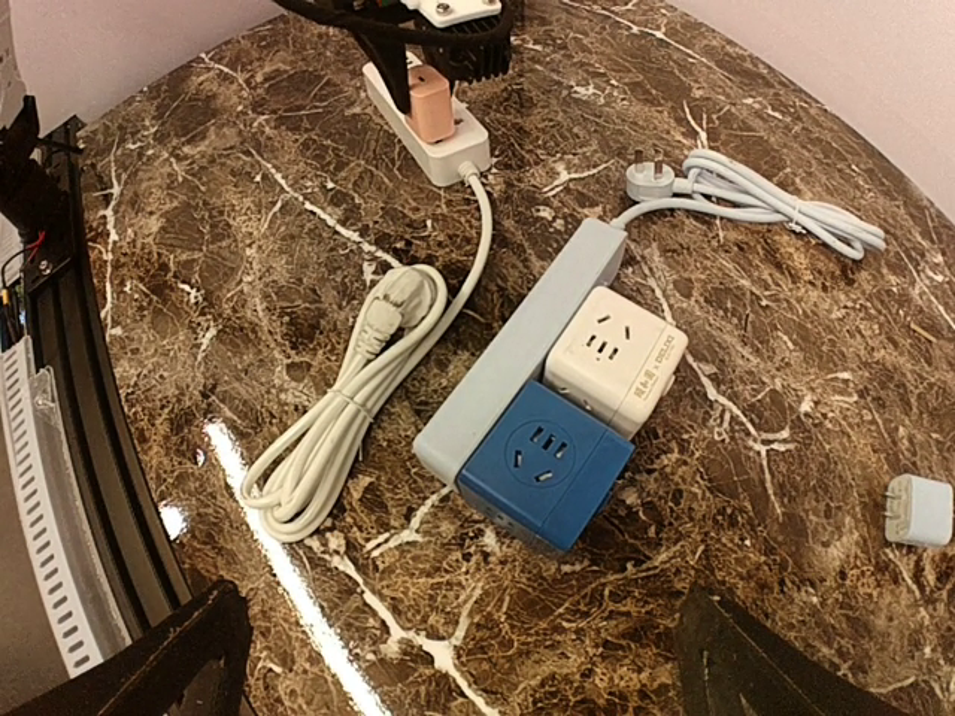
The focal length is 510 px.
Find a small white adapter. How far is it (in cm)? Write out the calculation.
Location: (615, 357)
Edge pixels: (567, 326), (664, 392)
Apparent span = √((664 − 567)² + (392 − 326)²) = 117 px
True span ≈ 5.8 cm
Distance from the camera = focal length × true span ÷ apparent span = 510 × 5.8 ÷ 117 = 25.3 cm
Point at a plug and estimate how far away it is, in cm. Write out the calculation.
Location: (542, 473)
Edge pixels: (490, 432), (600, 509)
Apparent span = √((600 − 490)² + (509 − 432)²) = 134 px
True span ≈ 5.9 cm
Distance from the camera = focal length × true span ÷ apparent span = 510 × 5.9 ÷ 134 = 22.5 cm
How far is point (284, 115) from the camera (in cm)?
42.8
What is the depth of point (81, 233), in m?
0.392
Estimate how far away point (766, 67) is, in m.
0.433
